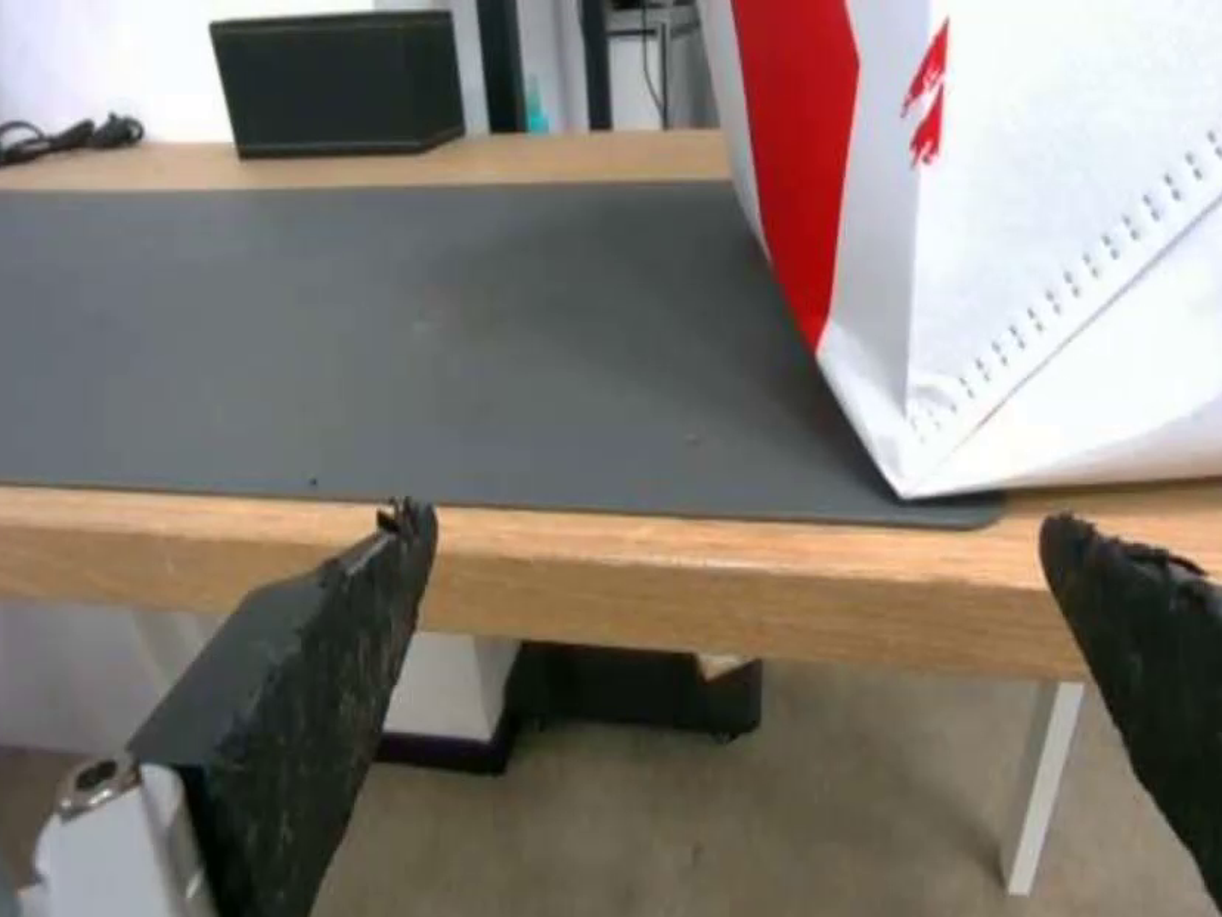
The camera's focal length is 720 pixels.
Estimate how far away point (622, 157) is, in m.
0.650
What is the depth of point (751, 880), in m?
1.060
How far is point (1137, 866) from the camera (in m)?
1.050
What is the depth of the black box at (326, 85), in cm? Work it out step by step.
Physical size ≈ 23.1 cm
Edge pixels: (225, 91), (457, 78)
Size in the image = √((457 − 225)² + (91 − 78)²) = 232 px
Depth = focal length × physical size / size in the image = 720 × 23.1 / 232 = 71.7 cm
